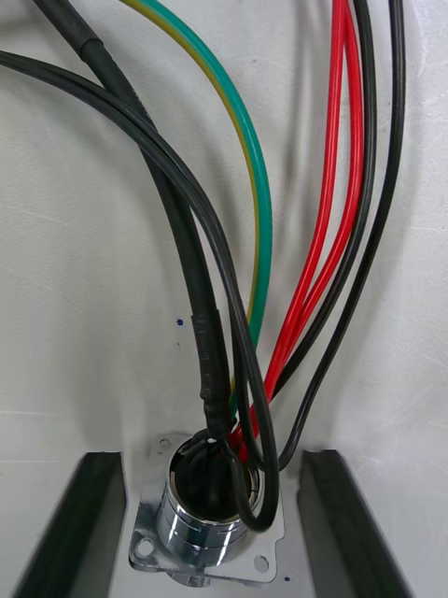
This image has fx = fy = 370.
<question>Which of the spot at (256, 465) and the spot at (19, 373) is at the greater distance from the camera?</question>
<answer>the spot at (19, 373)</answer>
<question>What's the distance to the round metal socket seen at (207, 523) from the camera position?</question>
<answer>8.1 cm</answer>
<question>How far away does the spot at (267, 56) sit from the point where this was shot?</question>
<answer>8.2 cm</answer>
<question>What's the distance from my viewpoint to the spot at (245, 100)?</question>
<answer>8.5 cm</answer>
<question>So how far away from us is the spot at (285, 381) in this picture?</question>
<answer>9.2 cm</answer>
